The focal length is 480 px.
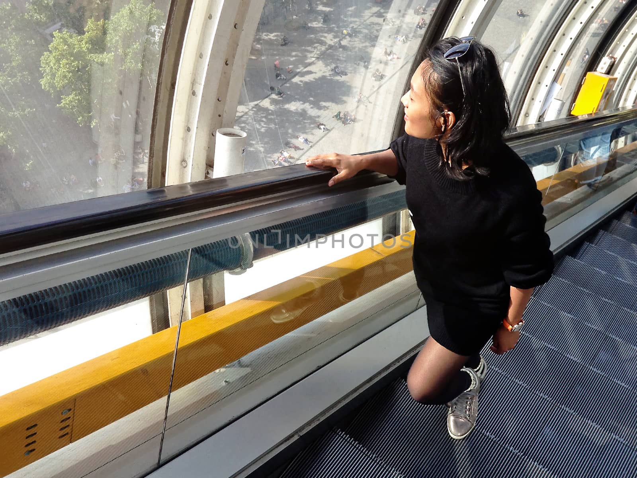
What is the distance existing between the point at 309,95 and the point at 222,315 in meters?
8.44

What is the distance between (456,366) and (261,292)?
847 millimetres

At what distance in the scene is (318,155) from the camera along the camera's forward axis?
1758 millimetres

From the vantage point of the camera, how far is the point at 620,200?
4848 mm

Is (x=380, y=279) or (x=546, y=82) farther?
(x=546, y=82)

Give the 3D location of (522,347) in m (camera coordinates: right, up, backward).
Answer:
(1.14, -0.60, -2.70)

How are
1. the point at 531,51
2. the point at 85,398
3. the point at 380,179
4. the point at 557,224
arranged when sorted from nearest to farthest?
the point at 85,398 → the point at 380,179 → the point at 557,224 → the point at 531,51

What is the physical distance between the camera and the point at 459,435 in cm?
203

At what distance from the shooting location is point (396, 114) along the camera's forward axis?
860 centimetres

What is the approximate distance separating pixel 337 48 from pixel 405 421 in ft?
25.9

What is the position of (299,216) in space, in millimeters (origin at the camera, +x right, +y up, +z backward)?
(-65, 79, -1676)

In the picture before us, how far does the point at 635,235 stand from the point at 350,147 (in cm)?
646

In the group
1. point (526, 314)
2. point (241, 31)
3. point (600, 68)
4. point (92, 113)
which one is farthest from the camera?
point (600, 68)

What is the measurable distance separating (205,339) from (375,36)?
814 centimetres

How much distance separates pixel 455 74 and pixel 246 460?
4.73 ft

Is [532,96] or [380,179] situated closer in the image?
[380,179]

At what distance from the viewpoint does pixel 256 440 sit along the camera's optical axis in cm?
174

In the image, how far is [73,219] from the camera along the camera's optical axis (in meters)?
1.20

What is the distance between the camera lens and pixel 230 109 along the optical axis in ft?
17.9

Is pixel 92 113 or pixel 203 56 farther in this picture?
pixel 92 113

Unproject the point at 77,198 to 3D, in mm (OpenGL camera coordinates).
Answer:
(-3948, 662, -7934)

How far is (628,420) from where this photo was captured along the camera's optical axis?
2.35 meters

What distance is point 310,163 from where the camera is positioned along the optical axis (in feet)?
5.82
